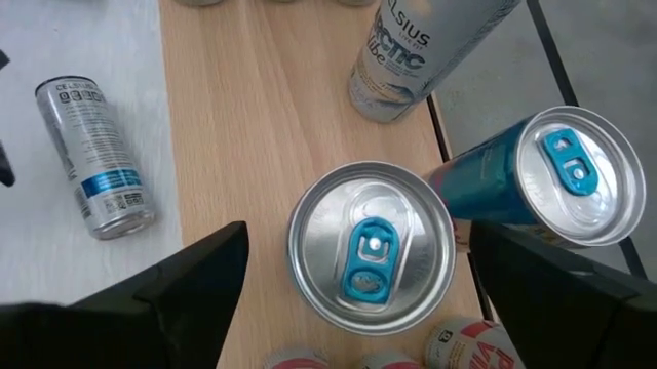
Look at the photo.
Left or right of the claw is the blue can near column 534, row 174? right
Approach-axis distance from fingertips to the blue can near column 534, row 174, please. about 12mm
